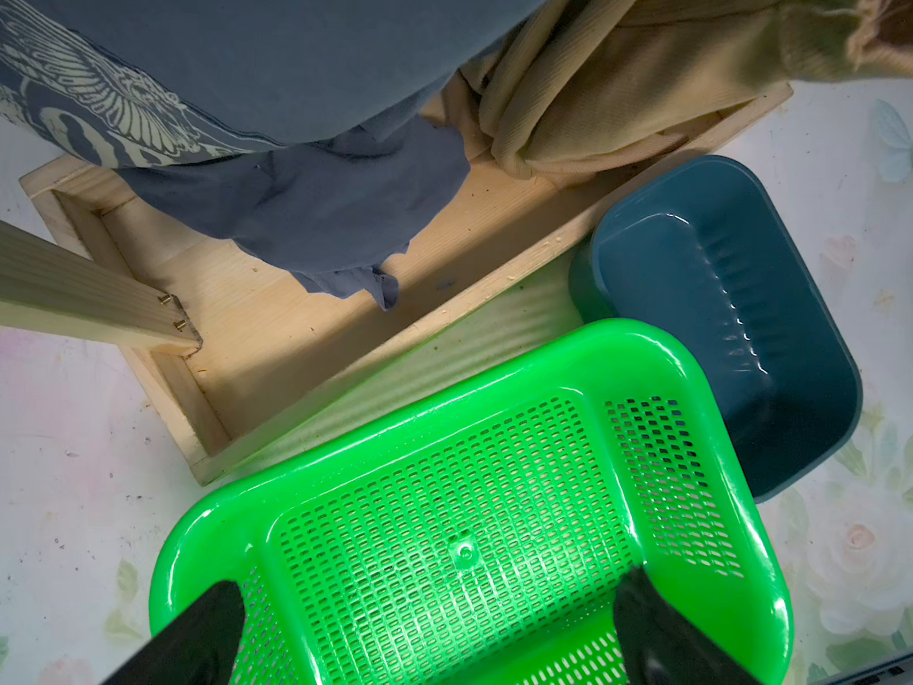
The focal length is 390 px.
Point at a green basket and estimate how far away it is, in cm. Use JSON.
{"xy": [428, 551], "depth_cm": 32.8}
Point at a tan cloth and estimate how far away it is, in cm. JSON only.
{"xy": [612, 67], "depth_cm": 23.1}
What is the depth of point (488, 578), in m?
0.329
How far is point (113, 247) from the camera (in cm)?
30.7
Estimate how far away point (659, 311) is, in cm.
35.8
